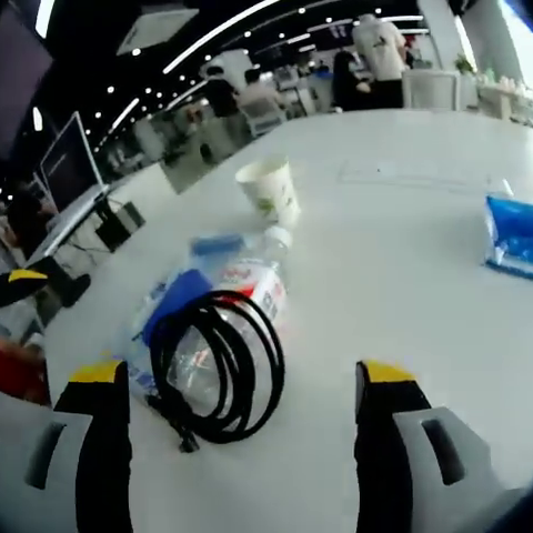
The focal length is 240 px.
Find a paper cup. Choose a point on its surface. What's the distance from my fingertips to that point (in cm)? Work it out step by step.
Where the fingertips would meet: at (259, 358), depth: about 12.8 cm
Paper cup: at (269, 189), depth: about 25.8 cm
Forward = object depth - fingertip depth = 25.8 - 12.8 = 13.0 cm
Right of the fingertips: about 2.2 cm
Down from the fingertips: about -13.8 cm
Distance = sqrt(forward^2 + right^2 + down^2) = sqrt(13.0^2 + 2.2^2 + (-13.8)^2) = 19.1 cm
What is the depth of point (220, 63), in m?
3.518
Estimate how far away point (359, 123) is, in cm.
54.4
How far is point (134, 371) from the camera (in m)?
0.192
